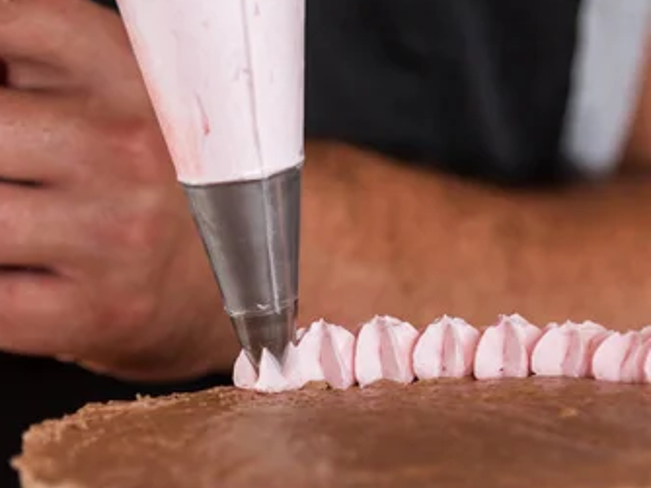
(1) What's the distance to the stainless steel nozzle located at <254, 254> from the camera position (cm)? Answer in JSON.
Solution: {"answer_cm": 49.2}
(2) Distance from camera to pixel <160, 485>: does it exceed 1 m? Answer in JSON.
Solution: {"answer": false}
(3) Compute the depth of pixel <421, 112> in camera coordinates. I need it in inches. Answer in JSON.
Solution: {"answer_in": 28.3}
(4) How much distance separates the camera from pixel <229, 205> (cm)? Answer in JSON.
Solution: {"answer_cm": 48.5}
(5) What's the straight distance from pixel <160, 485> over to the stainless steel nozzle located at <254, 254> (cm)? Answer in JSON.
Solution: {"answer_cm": 7.0}
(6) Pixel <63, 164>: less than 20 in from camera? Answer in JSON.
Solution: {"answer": false}
